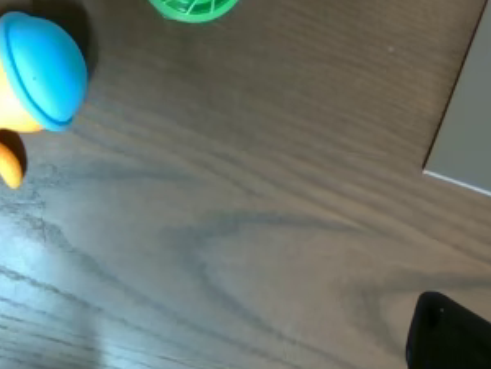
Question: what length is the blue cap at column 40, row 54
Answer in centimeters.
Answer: 5.0 centimeters

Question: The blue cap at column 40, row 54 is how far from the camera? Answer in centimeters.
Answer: 21.6 centimeters

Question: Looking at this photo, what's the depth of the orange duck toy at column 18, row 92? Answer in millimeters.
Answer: 213 millimeters

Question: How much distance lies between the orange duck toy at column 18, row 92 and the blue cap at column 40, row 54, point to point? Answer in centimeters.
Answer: 1.8 centimeters

